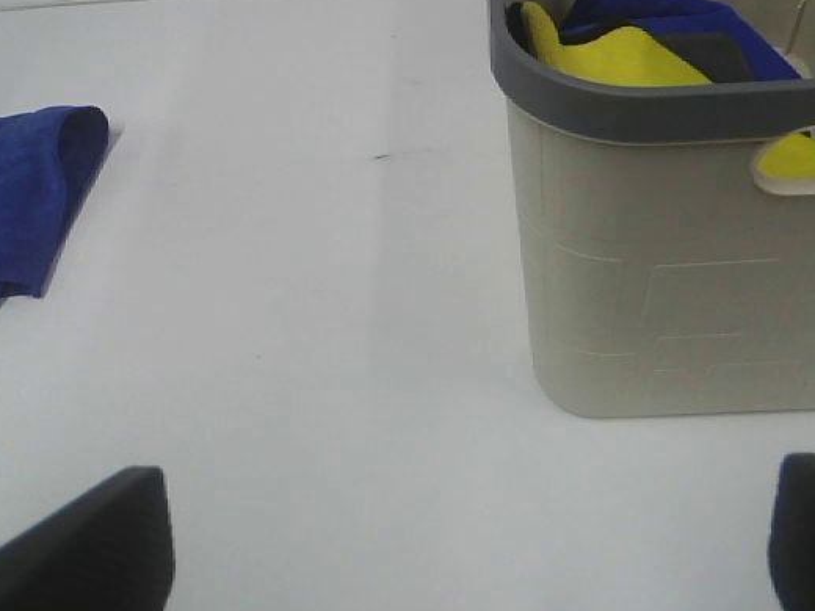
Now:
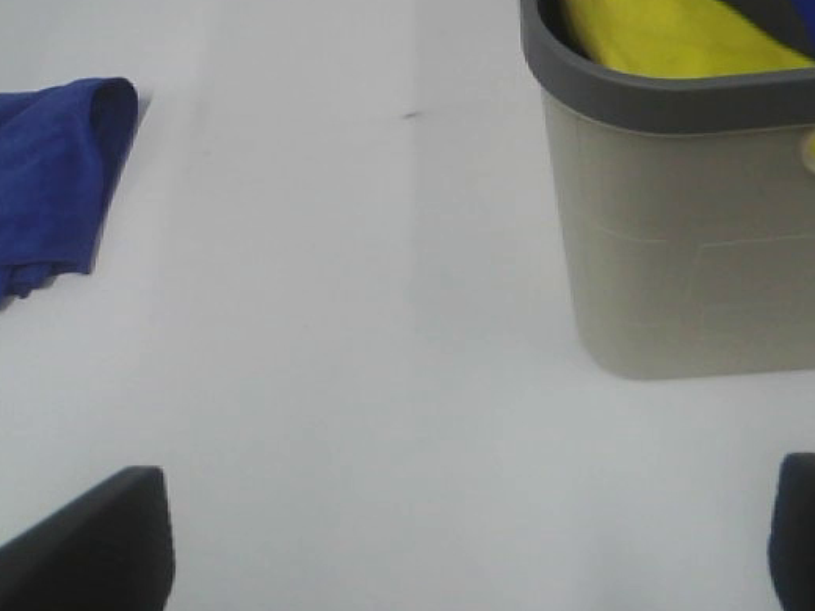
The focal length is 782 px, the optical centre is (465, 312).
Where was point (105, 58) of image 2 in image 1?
[78, 91]
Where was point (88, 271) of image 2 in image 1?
[40, 295]
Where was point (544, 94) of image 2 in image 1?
[510, 105]
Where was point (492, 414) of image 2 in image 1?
[449, 446]
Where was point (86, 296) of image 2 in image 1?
[37, 320]
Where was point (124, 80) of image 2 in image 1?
[96, 109]
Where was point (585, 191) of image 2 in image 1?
[547, 207]
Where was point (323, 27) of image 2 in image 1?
[299, 72]
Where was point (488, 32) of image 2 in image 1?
[459, 84]
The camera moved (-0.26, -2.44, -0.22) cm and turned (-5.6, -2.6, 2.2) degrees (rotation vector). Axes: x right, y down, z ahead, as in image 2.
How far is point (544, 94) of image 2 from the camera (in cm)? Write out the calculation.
In image 1: (510, 105)
Lens distortion: small
Corrected for the turn = (510, 105) rotated by (5.6, 2.6, -2.2) degrees = (538, 18)
Disparity in y = 18 - 94 = -76 px
Pixels from centre = 18 - 312 = -294 px
Depth = (focal length * move down - pixels from centre * move ahead) / disparity = (782 * (-2.44) - (-294) * (-0.22)) / (-76) = (-1908.08 - 64.68) / (-76) = -1972.76 / (-76) = 26.0 cm
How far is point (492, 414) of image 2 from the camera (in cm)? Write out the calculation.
In image 1: (449, 446)
Lens distortion: small
Corrected for the turn = (449, 446) rotated by (5.6, 2.6, -2.2) degrees = (488, 368)
Disparity in y = 368 - 414 = -46 px
Pixels from centre = 368 - 312 = 56 px
Depth = (focal length * move down - pixels from centre * move ahead) / disparity = (782 * (-2.44) - 56 * (-0.22)) / (-46) = (-1908.08 - (-12.32)) / (-46) = -1895.76 / (-46) = 41.2 cm
